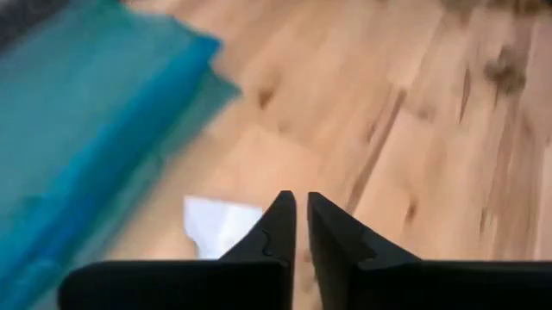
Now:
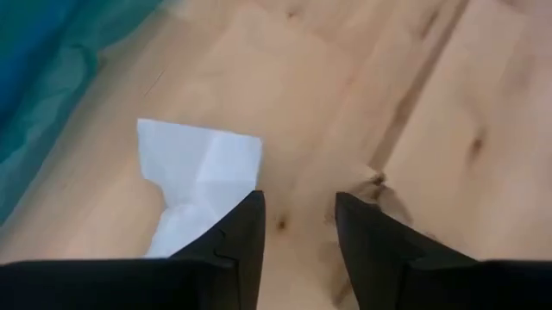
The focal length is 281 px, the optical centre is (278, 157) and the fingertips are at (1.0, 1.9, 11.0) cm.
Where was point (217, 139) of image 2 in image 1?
[235, 210]
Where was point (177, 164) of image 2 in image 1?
[208, 227]
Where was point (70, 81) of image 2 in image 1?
[148, 175]
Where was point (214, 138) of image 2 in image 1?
[233, 209]
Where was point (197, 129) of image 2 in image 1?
[222, 204]
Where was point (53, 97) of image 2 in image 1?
[138, 185]
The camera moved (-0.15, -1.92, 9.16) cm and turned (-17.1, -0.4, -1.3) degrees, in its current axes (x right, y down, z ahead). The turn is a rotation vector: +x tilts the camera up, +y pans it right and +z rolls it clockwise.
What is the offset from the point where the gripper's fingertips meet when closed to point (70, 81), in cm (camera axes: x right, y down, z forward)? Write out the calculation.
Same point in image 1: (148, 175)
Lens distortion: small
With the camera's turn undone = (148, 175) rotated by (17.1, 0.4, 1.3) degrees = (147, 87)
Shift in x = 147 - 70 = 77 px
Pixels from centre = 147 - 278 = -131 px
Depth = (focal length × move right - pixels from centre × move ahead) / shift = (281 × (-0.15) - (-131) × 9.16) / 77 = (-42.15 - (-1199.96)) / 77 = 1157.81 / 77 = 15.0 cm
Right of the camera ≈ -11.3 cm
Down from the camera ≈ -4.2 cm
From the fingertips = (right, down, depth) - fingertips = (-11.3, -4.2, 15.0) - (1.0, 1.9, 11.0) = (-12.3, -6.1, 4.0) cm
If I closed now, would that point be between the fingertips? no
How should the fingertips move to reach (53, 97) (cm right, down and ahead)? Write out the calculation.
Same point in image 1: (138, 185)
Lens distortion: small
With the camera's turn undone = (138, 185) rotated by (17.1, 0.4, 1.3) degrees = (138, 97)
Shift in x = 138 - 53 = 85 px
Pixels from centre = 138 - 278 = -140 px
Depth = (focal length × move right - pixels from centre × move ahead) / shift = (281 × (-0.15) - (-140) × 9.16) / 85 = (-42.15 - (-1282.4)) / 85 = 1240.25 / 85 = 14.6 cm
Right of the camera ≈ -11.9 cm
Down from the camera ≈ -3.2 cm
From the fingertips = (right, down, depth) - fingertips = (-11.9, -3.2, 14.6) - (1.0, 1.9, 11.0) = (-12.9, -5.1, 3.6) cm
If I closed now, would that point be between the fingertips? no
